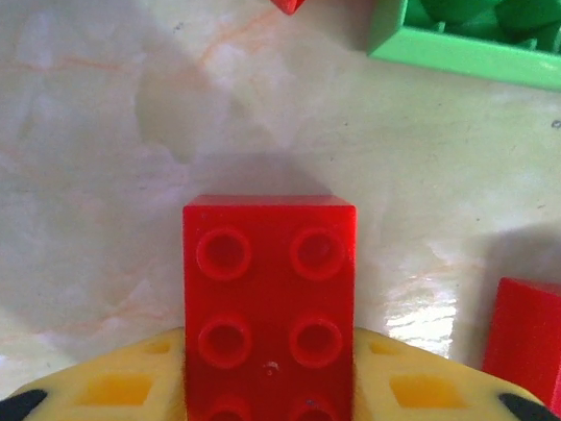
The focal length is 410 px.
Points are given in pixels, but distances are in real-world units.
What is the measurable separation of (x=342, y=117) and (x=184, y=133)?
0.116 feet

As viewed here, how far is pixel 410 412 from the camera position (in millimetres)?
61

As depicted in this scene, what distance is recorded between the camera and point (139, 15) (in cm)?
8.5

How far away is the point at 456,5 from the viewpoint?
75mm

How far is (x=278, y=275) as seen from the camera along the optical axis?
77 millimetres

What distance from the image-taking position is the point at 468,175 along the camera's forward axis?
0.095 meters

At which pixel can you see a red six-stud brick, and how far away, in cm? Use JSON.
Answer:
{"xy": [268, 317], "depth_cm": 7.8}

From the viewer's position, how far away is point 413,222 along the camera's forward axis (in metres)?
0.096

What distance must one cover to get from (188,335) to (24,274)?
0.044 metres

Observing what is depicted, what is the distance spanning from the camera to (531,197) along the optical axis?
0.318 feet

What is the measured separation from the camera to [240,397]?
0.079 meters

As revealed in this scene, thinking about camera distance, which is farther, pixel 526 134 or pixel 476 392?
pixel 526 134

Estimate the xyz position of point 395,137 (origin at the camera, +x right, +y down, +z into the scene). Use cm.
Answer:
(2.6, -1.7, 9.3)

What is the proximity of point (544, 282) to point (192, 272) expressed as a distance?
3.25 inches

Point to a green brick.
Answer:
(483,9)

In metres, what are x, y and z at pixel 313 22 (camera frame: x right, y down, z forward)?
(0.007, -0.041, 0.088)

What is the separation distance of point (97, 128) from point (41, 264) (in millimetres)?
33
